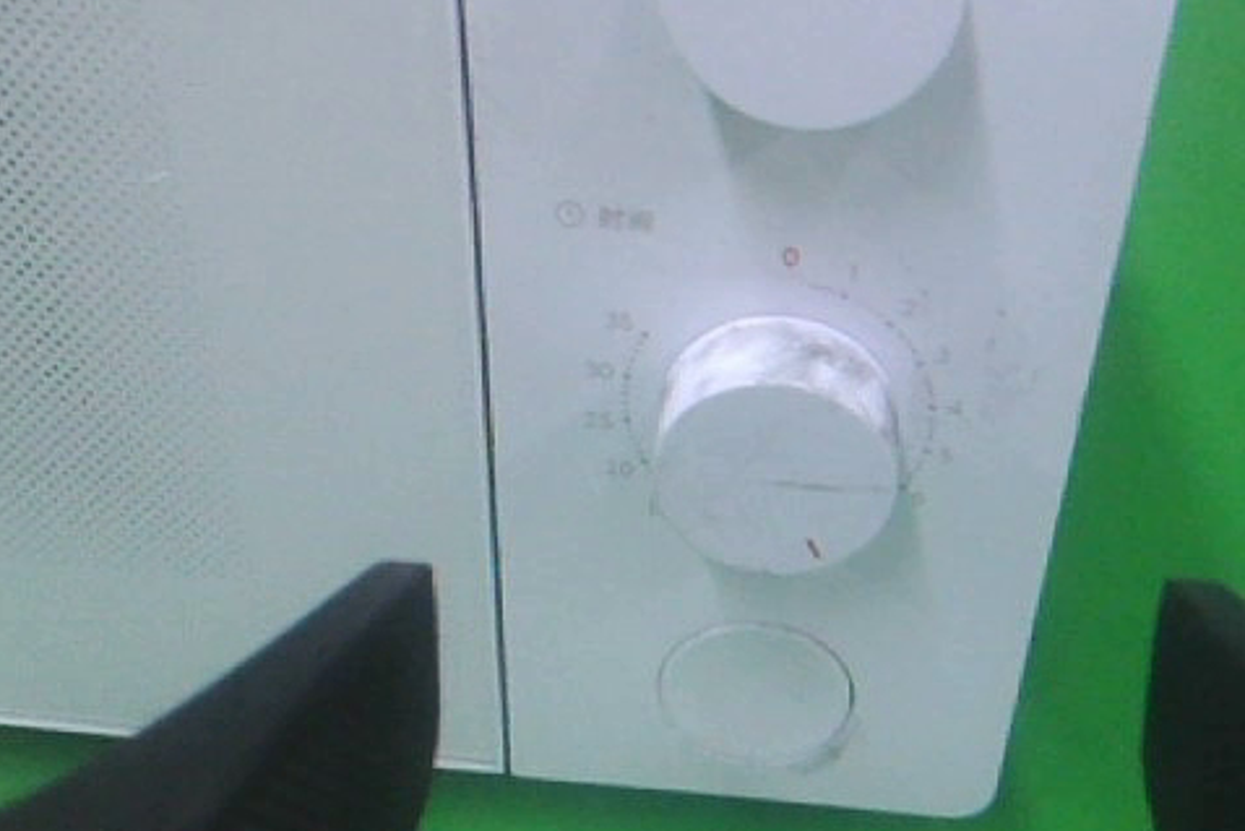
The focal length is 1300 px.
### how wide the timer knob is? A rough figure will do.
4 centimeters.

### In this picture, how far from the camera is the control panel? A rough figure will do.
19 centimeters.

### Out of the timer knob and the round button, which one is the farther away?
The round button.

### how far apart the timer knob at (782, 444) and the control panel at (837, 217)
A rough figure will do.
3 centimeters.

